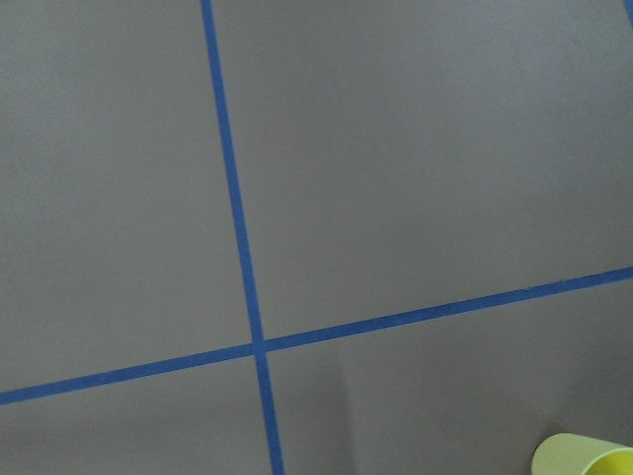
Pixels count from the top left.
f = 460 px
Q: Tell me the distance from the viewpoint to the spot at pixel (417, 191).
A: Roughly 411 millimetres.
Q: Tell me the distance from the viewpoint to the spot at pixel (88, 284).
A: Roughly 399 millimetres.
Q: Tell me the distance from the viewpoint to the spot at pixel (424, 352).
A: Roughly 390 millimetres.
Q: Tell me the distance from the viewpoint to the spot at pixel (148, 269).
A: Roughly 401 millimetres.
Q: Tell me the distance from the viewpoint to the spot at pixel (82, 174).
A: Roughly 413 millimetres.
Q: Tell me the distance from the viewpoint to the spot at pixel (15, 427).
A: Roughly 381 millimetres.
